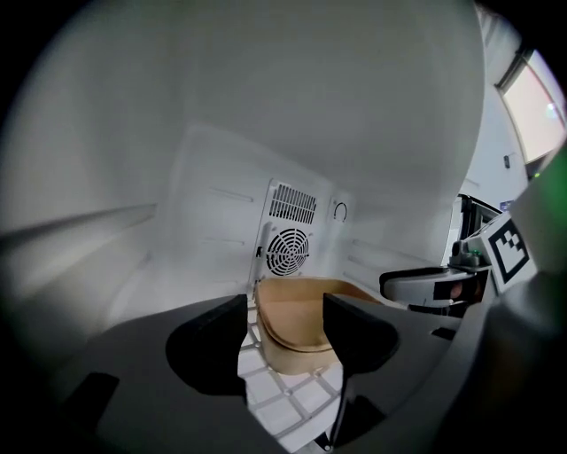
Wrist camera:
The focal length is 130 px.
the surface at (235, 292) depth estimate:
183mm
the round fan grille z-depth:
207mm
